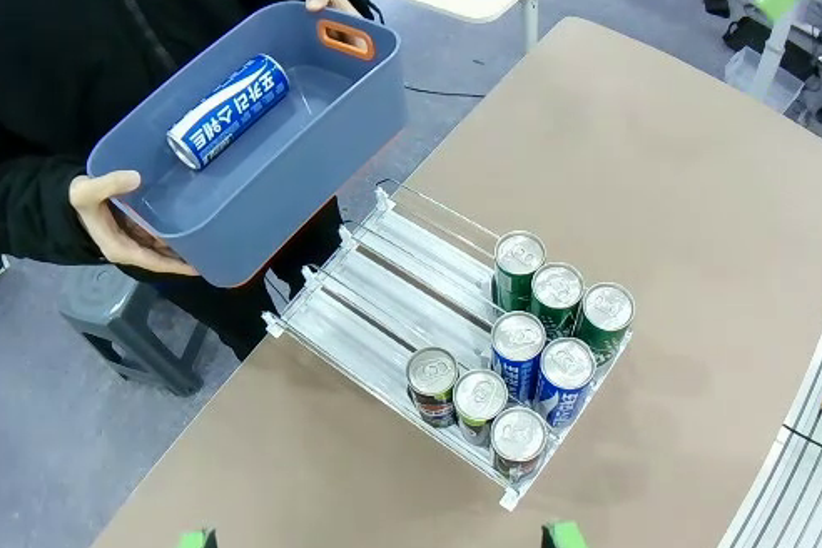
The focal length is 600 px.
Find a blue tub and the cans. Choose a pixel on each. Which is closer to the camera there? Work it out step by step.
Blue tub: pixel (331, 112), depth: about 47.9 cm
Cans: pixel (522, 365), depth: about 55.0 cm
Depths: 47.9 < 55.0
Closer: blue tub
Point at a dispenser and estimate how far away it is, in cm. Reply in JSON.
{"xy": [396, 279], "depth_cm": 75.6}
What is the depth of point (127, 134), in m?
0.531
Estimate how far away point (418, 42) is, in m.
2.220
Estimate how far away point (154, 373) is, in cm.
163.4
